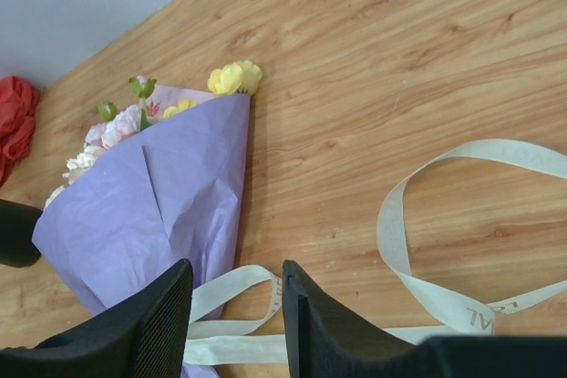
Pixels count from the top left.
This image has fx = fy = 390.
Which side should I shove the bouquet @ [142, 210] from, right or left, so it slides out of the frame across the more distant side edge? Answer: left
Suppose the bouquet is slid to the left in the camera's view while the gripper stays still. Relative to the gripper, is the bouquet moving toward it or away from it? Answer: away from it
